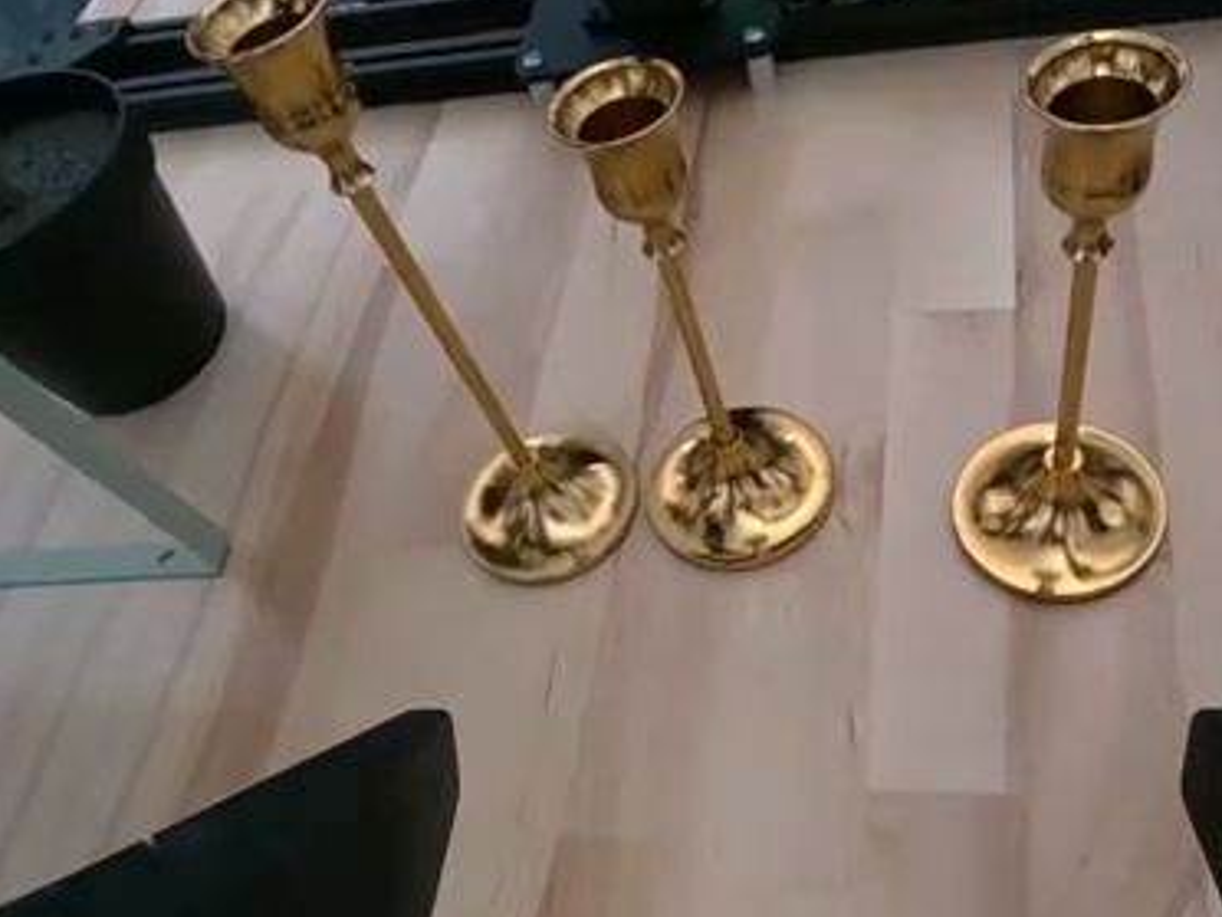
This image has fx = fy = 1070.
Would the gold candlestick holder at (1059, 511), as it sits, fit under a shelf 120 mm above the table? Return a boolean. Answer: false
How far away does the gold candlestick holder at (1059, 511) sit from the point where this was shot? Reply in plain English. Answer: I'd estimate 335 mm.
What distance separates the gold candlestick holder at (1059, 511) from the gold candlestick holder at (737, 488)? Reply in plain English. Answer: Close to 106 mm.
